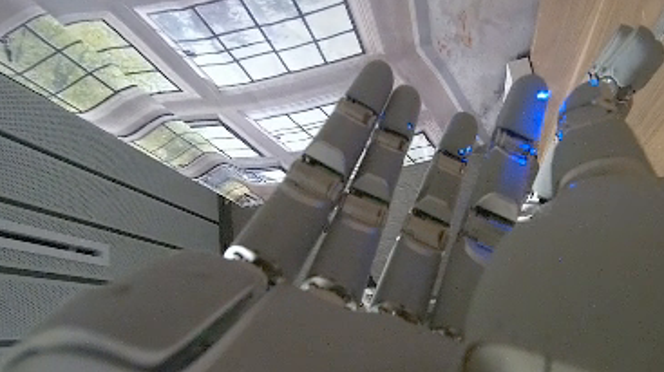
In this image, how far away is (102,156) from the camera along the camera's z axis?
1.867 m

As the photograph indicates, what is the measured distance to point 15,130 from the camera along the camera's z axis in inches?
60.90

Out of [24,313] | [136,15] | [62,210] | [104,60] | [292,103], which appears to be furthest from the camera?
[62,210]

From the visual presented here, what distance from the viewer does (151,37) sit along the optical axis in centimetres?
67.9

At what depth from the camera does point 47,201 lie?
161.0 centimetres

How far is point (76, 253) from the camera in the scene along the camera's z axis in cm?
168.5

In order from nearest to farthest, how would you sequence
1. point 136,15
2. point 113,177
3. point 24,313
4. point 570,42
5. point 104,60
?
point 570,42 → point 136,15 → point 104,60 → point 24,313 → point 113,177

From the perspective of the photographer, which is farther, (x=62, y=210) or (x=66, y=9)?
(x=62, y=210)

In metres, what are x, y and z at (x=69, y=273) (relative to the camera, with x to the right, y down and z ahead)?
(-0.906, 0.300, 1.646)

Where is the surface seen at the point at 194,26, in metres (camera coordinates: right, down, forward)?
(-0.187, -0.209, 0.652)

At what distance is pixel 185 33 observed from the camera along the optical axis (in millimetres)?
666

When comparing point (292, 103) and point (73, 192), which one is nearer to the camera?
point (292, 103)

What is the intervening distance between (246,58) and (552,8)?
495 millimetres

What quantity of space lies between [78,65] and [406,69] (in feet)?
1.784

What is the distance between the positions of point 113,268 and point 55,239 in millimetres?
266

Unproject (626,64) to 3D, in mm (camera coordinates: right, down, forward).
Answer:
(144, -56, 177)

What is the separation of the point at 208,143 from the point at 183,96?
0.183m

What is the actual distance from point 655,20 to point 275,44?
51.8cm

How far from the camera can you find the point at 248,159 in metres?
1.073

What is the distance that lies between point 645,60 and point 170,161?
3.460ft

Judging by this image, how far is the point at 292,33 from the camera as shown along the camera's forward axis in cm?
66.4

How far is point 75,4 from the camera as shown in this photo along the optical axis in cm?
63.4

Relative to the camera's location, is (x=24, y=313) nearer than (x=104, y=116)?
No
